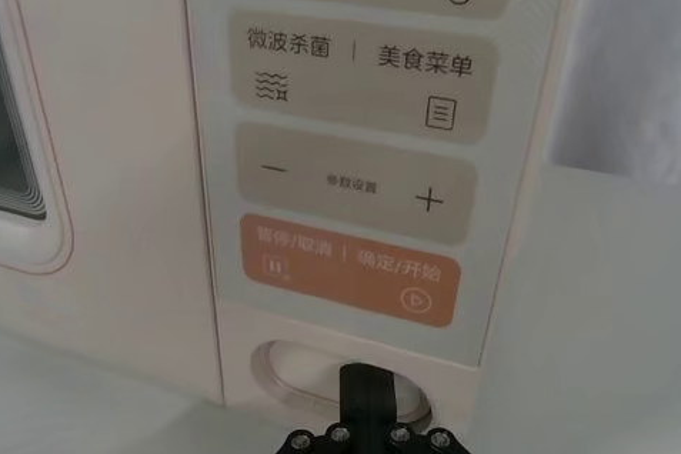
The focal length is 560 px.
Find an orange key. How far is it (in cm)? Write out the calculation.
Pixel: (346, 271)
Opposite edges: (242, 246), (458, 295)
Size in the image = sqrt((458 - 242)^2 + (295 - 246)^2) = 221 px
True size: about 5.9 cm
Distance = focal length * true size / size in the image = 560 * 5.9 / 221 = 15.0 cm
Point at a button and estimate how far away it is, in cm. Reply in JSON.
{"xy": [311, 371], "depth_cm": 17.3}
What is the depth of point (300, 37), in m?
0.120
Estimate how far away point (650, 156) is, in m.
0.446
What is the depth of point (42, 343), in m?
0.234
